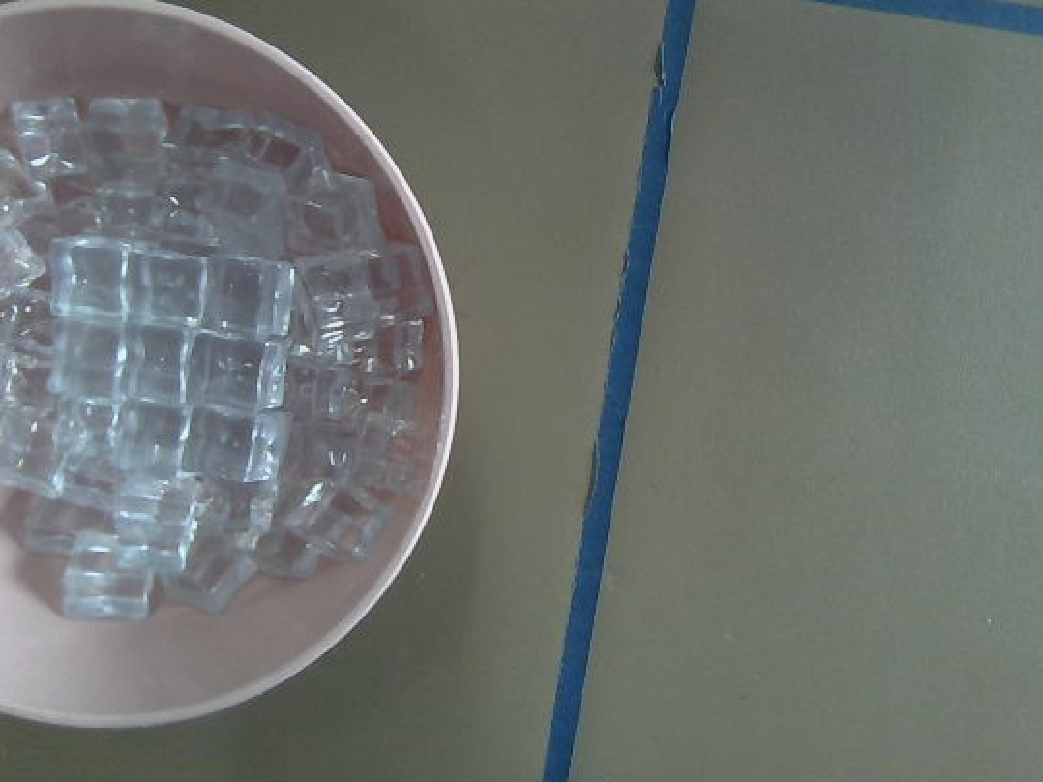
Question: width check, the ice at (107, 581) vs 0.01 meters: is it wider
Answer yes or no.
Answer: yes

